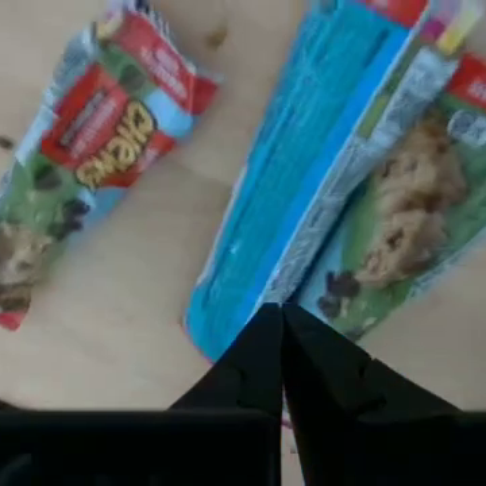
Q: what side of the gripper is the red-and-green bar at column 68, row 149 on, horizontally speaking, in this image?
A: left
Q: Is the red-and-green bar at column 68, row 149 positioned on the right or on the left of the blue-wrapped bar at column 311, row 176, as seen in the image?
A: left
Q: Would the fingertips end up beyond the red-and-green bar at column 68, row 149 if the gripper moved forward exactly 0.72 in?
A: no
Q: Would advancing the gripper 2.5 in along its pointing direction leave the fingertips short of the point level with the blue-wrapped bar at column 311, row 176?
A: no
